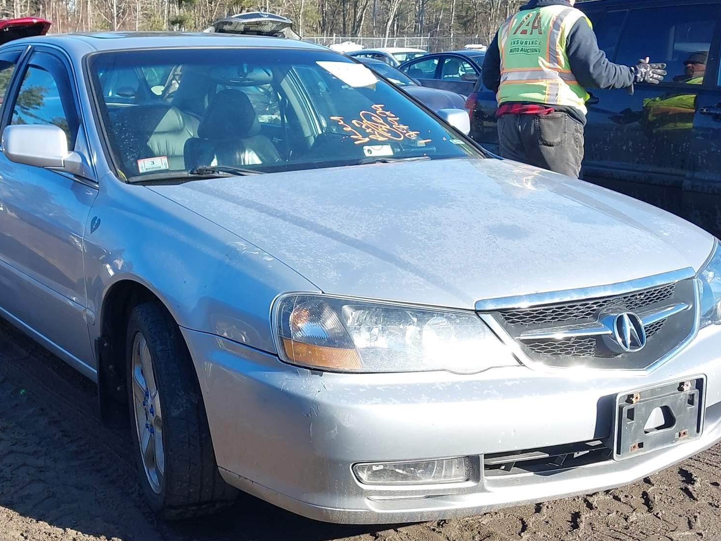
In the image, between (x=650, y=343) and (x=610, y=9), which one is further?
(x=610, y=9)

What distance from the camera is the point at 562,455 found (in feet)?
10.1

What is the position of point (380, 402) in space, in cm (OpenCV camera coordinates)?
(5, 35, 281)

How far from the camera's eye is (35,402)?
467 centimetres

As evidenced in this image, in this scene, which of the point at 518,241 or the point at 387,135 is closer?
the point at 518,241

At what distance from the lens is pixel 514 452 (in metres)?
3.00

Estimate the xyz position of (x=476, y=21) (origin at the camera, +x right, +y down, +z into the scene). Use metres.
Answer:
(7.02, -15.20, 66.49)

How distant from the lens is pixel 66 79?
4358 millimetres

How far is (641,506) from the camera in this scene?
12.2 feet

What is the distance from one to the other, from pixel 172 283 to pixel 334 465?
85 cm

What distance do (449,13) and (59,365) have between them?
65.9m

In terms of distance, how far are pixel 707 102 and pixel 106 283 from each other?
427cm

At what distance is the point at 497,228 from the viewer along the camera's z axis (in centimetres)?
341

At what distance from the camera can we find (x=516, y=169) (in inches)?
173

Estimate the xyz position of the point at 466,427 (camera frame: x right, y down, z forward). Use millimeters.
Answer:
(287, 428, 2853)

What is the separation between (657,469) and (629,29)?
14.8 feet

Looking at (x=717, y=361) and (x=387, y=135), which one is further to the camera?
(x=387, y=135)

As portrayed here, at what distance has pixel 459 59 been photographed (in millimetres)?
16858

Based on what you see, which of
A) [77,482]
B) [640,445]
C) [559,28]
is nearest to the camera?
[640,445]

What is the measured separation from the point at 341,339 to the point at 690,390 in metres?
1.10

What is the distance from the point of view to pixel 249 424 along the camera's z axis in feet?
9.70

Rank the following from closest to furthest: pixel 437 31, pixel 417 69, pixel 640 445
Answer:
pixel 640 445, pixel 417 69, pixel 437 31

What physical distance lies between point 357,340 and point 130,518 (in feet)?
4.03
